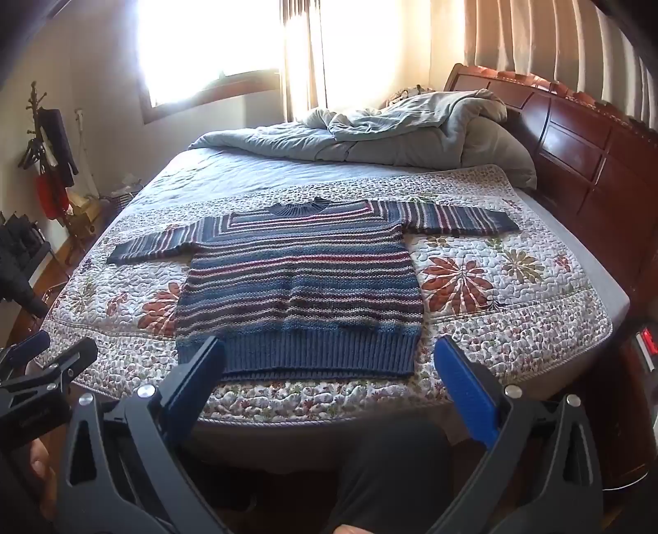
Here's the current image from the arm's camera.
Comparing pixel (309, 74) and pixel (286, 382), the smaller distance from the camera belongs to pixel (286, 382).
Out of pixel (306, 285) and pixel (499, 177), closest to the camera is pixel (306, 285).
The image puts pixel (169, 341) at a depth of 16 inches.
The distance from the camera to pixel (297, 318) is 17 inches.
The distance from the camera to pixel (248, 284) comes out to 20 inches.
